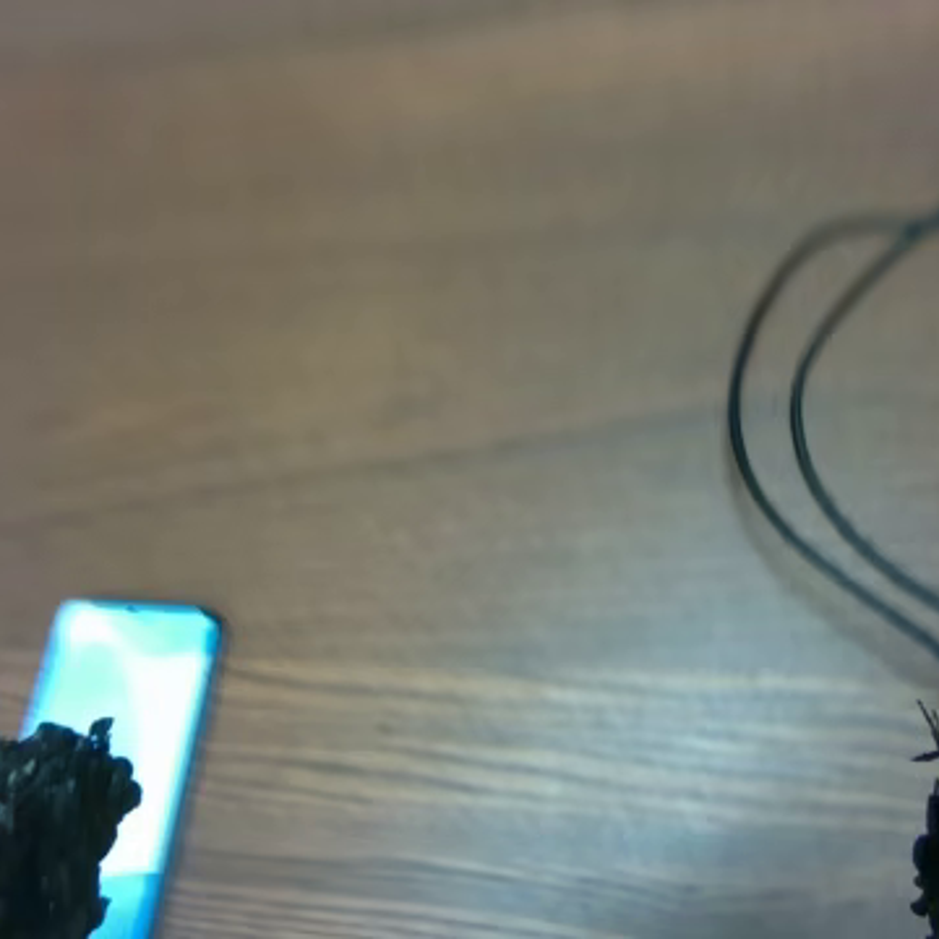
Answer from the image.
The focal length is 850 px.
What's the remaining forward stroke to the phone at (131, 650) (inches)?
8.6 inches
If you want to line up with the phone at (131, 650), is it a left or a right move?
left
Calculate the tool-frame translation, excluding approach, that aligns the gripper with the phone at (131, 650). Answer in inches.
left by 6.7 inches / down by 5.8 inches
